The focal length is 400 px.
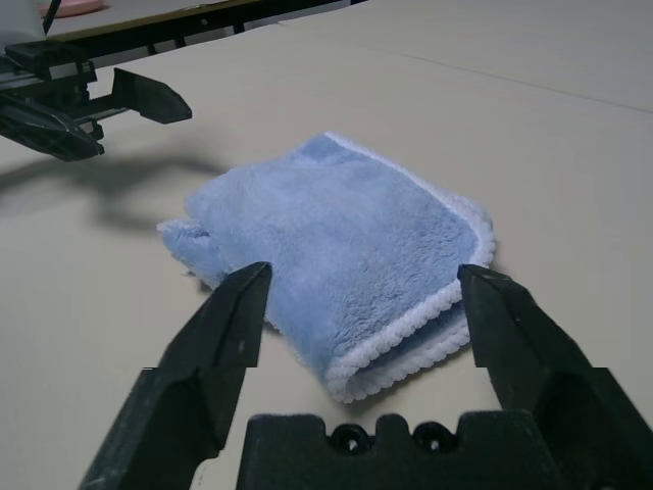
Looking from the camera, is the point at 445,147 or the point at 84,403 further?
the point at 445,147

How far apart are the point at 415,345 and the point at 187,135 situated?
311 mm

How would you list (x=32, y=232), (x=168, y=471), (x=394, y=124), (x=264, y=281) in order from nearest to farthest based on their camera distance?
1. (x=168, y=471)
2. (x=264, y=281)
3. (x=32, y=232)
4. (x=394, y=124)

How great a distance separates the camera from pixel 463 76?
1.585 feet

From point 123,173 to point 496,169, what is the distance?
301 mm

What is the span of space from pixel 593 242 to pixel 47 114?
344 millimetres

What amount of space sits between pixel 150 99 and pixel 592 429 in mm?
336

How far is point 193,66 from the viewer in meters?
0.58

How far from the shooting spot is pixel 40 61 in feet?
0.90

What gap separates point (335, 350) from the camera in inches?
6.30

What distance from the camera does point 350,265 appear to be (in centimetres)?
18.4

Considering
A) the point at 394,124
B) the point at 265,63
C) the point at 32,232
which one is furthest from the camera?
the point at 265,63

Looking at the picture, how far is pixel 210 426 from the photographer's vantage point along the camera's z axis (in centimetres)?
8.2

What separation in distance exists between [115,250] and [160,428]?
0.704ft

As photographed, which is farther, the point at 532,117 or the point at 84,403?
the point at 532,117

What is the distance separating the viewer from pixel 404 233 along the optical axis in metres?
0.20

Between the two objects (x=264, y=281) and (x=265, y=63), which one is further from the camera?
(x=265, y=63)

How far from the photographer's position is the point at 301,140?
0.36m

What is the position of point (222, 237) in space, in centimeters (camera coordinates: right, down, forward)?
(-5.2, -0.4, 21.1)

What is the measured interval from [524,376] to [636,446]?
2.3cm

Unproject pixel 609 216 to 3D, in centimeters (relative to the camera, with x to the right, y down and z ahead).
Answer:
(18.5, -1.8, 25.6)

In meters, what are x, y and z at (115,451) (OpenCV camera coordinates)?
(-0.032, 0.032, 0.062)

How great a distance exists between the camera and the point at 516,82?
0.46 m
